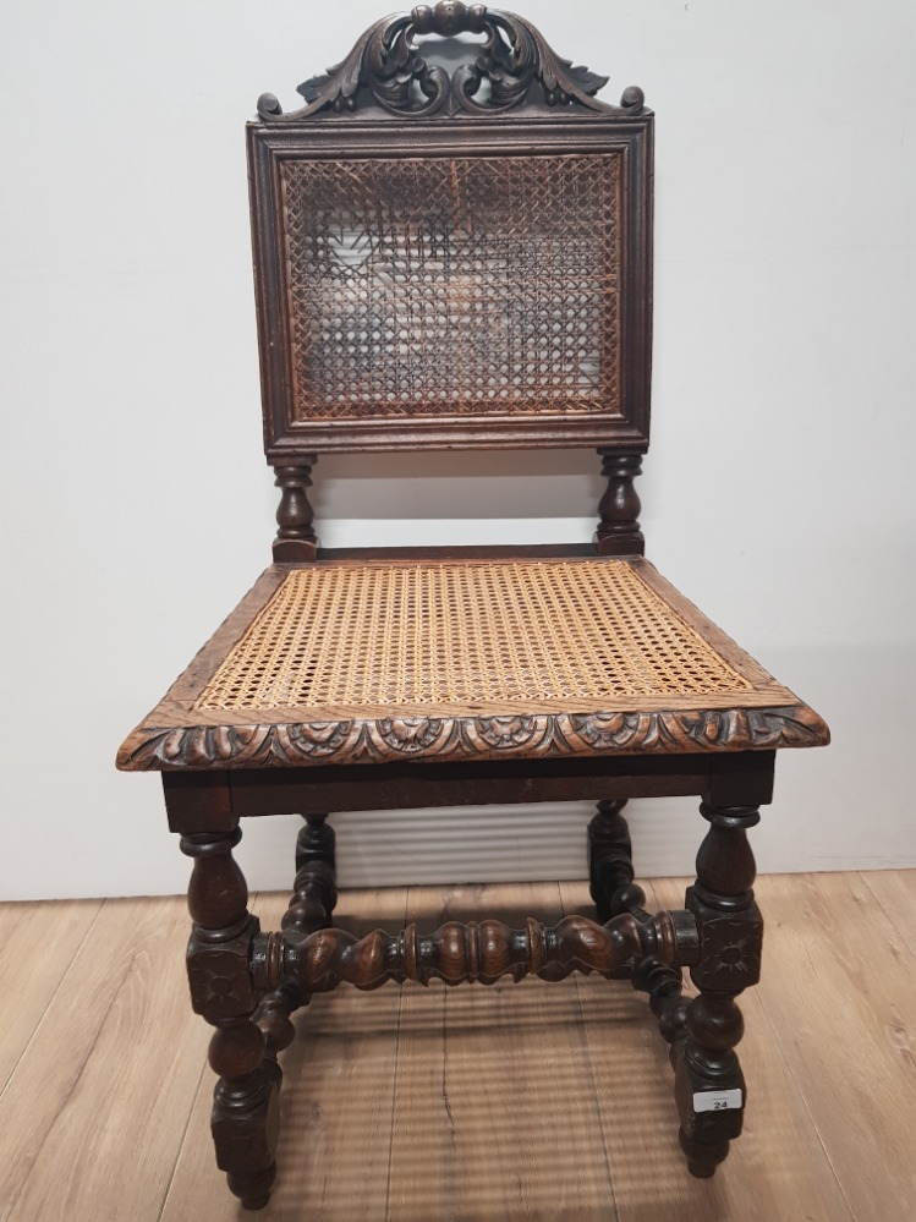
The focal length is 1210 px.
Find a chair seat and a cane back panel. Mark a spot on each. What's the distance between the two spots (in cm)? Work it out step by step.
Chair seat: at (466, 668), depth ~ 89.7 cm
Cane back panel: at (454, 280), depth ~ 111.9 cm
Offset across the image ~ 34.8 cm
Depth offset = 111.9 - 89.7 = 22.2 cm
Distance = sqrt(offset across the image**2 + depth offset**2) = sqrt(34.8**2 + 22.2**2) = 41.3 cm
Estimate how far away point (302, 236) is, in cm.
110.1
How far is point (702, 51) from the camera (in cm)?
115.2
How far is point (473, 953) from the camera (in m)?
0.938
